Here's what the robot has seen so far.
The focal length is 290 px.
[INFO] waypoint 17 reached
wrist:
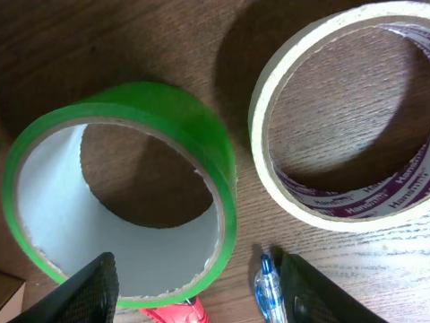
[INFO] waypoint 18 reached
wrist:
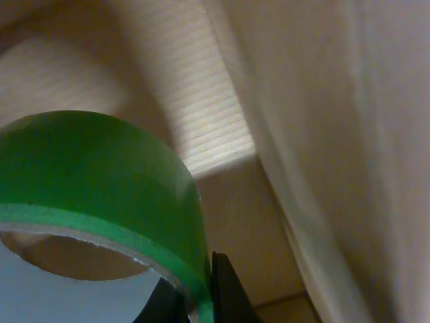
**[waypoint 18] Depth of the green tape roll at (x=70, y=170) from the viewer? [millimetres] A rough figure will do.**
63 millimetres

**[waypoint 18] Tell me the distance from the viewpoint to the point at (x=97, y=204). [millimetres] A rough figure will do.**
59 millimetres

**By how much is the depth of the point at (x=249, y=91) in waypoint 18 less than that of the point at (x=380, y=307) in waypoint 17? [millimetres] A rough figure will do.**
56 millimetres

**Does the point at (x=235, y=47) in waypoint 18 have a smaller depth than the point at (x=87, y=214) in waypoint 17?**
yes

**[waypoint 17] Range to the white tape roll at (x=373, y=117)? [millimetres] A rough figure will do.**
136 millimetres

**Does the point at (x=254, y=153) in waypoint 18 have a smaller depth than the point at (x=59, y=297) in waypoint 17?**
no

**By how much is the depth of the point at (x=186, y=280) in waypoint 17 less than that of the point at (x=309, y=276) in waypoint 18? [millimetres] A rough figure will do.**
51 millimetres

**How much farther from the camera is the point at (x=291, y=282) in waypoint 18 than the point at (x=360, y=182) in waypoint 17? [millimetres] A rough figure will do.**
23 millimetres

